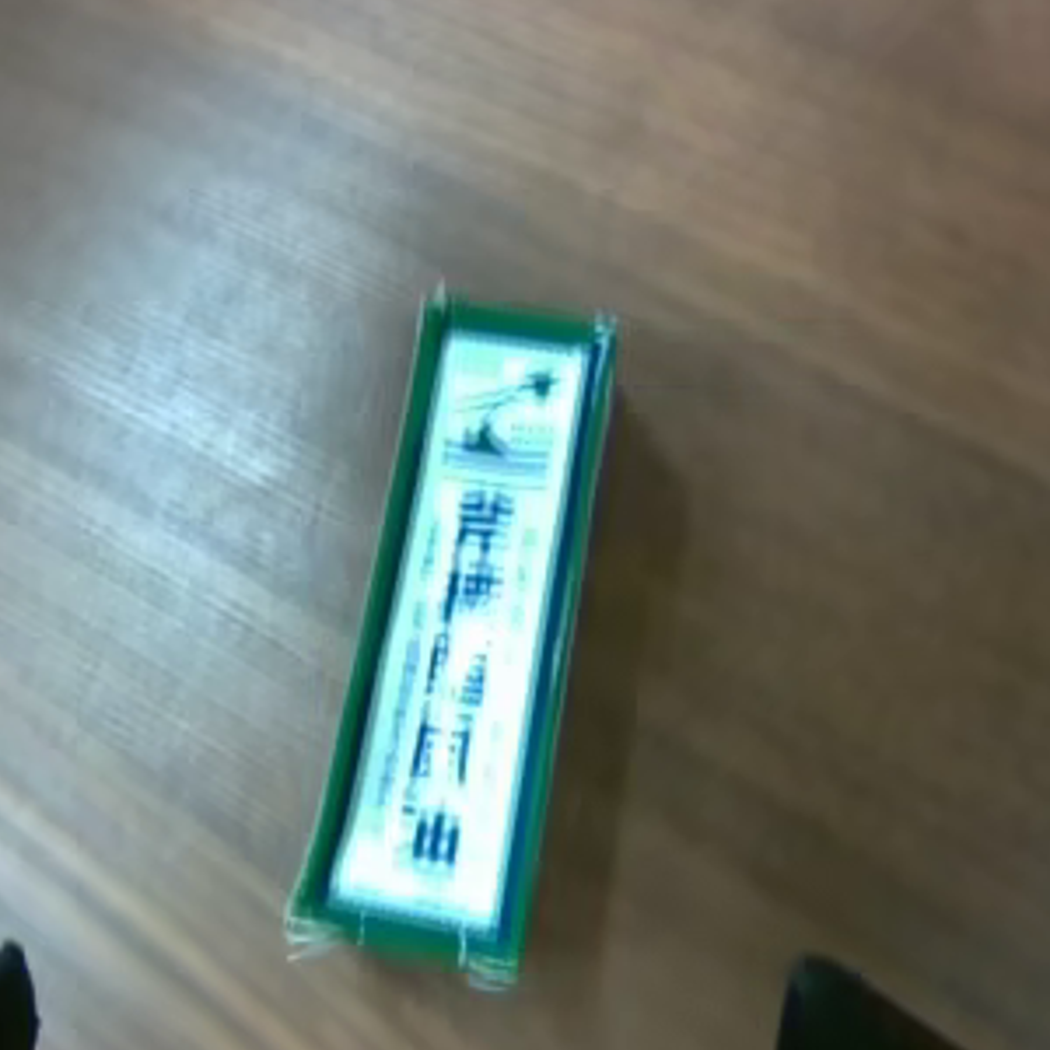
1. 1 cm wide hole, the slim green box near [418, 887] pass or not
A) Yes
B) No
B
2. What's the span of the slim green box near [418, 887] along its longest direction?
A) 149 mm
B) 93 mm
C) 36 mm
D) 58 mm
B
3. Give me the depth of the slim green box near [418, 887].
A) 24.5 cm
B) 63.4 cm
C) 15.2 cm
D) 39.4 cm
C
